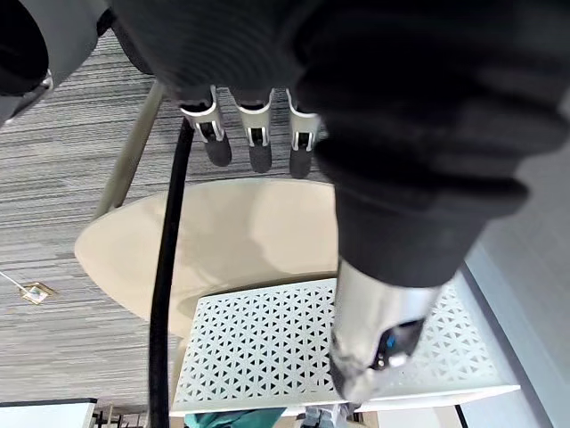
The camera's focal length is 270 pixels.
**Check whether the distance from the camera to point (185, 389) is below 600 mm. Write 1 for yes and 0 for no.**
1

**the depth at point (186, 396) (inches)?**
11.1 in

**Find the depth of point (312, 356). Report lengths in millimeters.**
283 mm

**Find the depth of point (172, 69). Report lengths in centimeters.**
6.6 cm

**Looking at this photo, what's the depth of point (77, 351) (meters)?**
1.446 m

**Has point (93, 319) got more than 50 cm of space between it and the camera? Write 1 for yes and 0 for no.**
1

